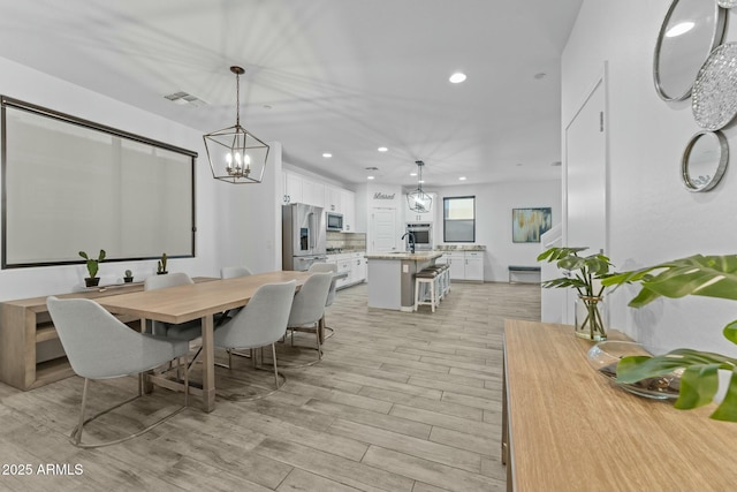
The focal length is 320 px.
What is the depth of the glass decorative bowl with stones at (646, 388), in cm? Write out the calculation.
Edge pixels: (594, 344), (678, 397)
Real span ≈ 31.6 cm
Apparent span = √((678 − 594)² + (397 − 344)²) = 99 px
Distance from the camera = focal length × real span / apparent span = 320 × 31.6 / 99 = 102.1 cm
